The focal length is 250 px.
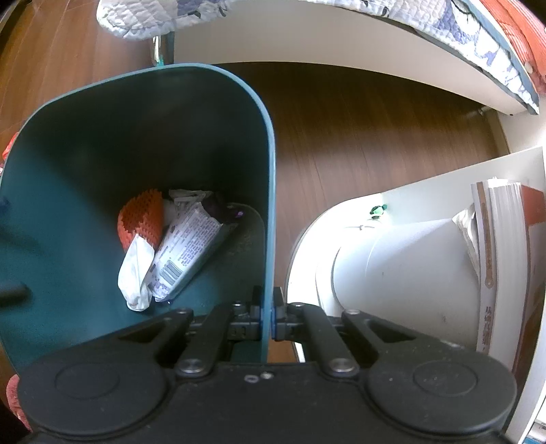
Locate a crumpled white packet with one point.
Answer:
(135,269)

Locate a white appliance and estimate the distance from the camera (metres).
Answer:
(392, 259), 0.306 metres

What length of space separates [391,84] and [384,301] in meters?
0.637

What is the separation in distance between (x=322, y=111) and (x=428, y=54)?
26.9 centimetres

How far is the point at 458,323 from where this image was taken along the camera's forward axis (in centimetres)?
19.9

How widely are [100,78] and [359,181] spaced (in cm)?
59.8

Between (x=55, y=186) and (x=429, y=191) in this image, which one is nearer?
(x=55, y=186)

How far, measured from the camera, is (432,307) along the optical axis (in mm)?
234

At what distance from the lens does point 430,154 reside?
0.625 m

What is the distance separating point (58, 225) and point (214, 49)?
254 millimetres

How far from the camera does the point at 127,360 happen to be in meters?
0.051

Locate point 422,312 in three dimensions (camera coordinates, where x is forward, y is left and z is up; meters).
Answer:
(0.249, -0.180, -0.095)

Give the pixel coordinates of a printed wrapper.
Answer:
(187,249)

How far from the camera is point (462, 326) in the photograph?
7.59 inches

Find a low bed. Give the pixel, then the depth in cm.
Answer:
(307, 44), 26.6 cm

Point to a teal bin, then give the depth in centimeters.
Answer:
(102, 143), 16.4 centimeters

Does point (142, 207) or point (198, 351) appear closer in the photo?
point (198, 351)

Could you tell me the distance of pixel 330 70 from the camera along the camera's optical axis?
528 mm

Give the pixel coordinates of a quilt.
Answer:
(460, 24)

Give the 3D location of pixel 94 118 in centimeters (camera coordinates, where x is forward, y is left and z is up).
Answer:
(13.1, 11.8, 7.7)

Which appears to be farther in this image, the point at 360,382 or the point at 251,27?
the point at 251,27

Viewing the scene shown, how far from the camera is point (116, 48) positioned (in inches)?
14.73

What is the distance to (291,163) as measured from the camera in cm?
47.7
